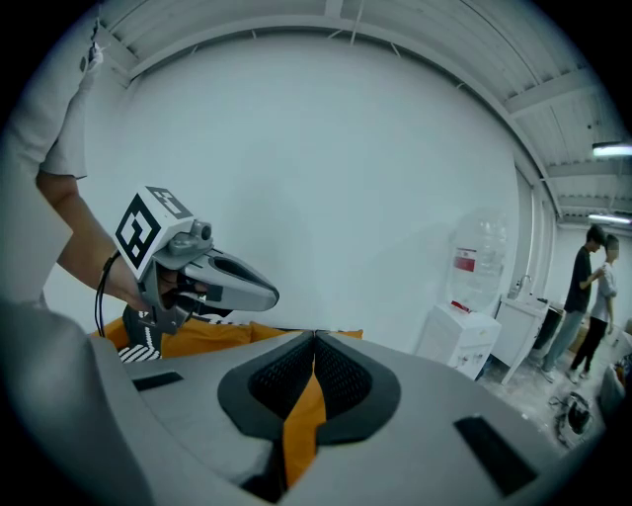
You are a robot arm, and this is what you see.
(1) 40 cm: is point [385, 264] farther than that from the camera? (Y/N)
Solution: Y
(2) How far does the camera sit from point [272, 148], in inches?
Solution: About 25.7 in
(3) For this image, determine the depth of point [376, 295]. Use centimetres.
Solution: About 78.1 cm
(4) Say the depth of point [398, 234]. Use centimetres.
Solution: About 75.0 cm
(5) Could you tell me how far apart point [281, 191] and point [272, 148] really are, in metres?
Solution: About 0.240 m
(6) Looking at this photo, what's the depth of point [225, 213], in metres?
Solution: About 0.678 m
